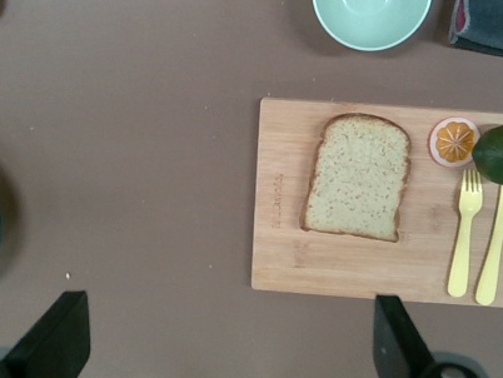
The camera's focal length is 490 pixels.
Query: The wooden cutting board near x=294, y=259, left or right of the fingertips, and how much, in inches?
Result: Looks like 1.8 inches right.
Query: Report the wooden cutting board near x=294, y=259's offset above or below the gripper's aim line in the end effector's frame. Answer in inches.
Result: The gripper should go 5.9 inches down.
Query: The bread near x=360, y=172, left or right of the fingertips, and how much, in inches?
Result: Looks like 4.7 inches right.
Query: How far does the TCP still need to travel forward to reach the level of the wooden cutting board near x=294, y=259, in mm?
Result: 416 millimeters along the approach axis.
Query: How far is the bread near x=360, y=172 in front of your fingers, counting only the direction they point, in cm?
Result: Estimated 38.2 centimeters.
